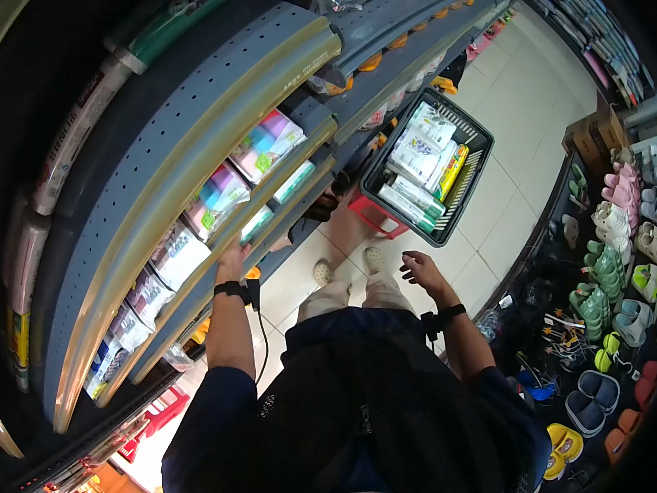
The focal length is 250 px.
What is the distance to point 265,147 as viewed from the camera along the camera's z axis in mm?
402

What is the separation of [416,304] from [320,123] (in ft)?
2.957

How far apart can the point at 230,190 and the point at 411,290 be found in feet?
3.423

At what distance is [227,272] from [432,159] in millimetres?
713

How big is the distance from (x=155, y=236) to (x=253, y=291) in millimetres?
329

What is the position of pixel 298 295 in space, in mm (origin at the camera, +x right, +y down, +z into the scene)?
(-174, 287, 1455)

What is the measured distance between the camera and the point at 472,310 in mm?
1493

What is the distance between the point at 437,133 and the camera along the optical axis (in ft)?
2.451

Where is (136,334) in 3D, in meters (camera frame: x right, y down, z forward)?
(-0.423, 0.208, 0.423)

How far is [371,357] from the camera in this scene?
0.343m

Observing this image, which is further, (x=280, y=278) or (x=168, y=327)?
(x=280, y=278)

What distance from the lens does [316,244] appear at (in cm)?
144.9

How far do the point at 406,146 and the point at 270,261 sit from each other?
2.957 ft

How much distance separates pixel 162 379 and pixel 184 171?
3.676ft

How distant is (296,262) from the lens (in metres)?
1.458

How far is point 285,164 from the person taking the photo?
0.431m

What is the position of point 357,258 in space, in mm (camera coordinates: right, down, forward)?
(171, 69, 1472)

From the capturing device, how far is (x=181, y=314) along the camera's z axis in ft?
2.112

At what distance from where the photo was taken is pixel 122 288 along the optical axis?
229mm
